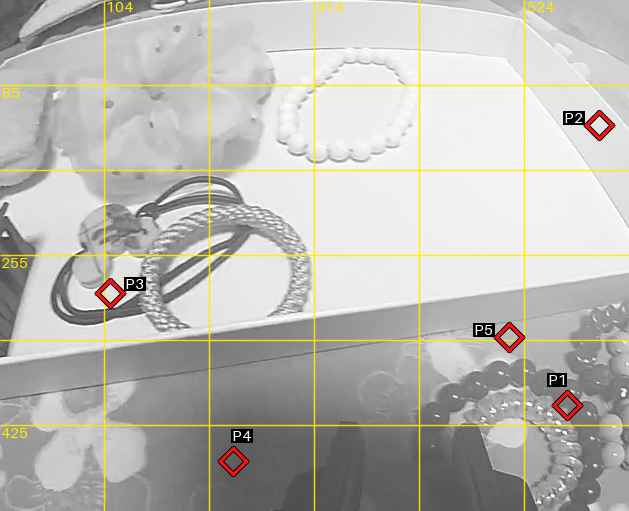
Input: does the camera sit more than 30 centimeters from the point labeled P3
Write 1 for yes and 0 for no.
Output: 0
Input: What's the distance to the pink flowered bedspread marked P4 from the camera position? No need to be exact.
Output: About 12 centimeters
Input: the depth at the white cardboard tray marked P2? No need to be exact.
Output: About 20 centimeters
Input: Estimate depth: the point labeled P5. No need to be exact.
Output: About 15 centimeters
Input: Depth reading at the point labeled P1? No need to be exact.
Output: About 13 centimeters
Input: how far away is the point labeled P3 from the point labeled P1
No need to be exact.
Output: About 16 centimeters
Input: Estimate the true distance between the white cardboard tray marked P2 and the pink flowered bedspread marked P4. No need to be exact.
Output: About 23 centimeters
